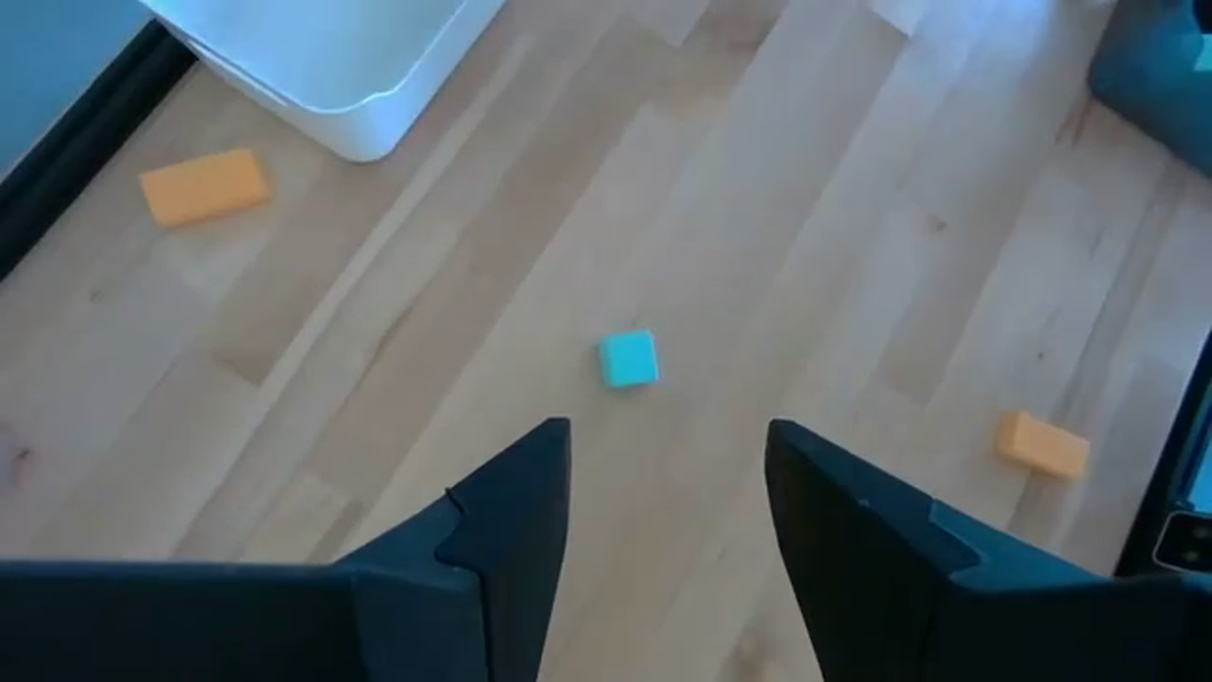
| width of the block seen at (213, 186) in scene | 3.4 cm |
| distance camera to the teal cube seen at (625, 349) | 37.6 cm |
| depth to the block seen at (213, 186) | 36.1 cm |
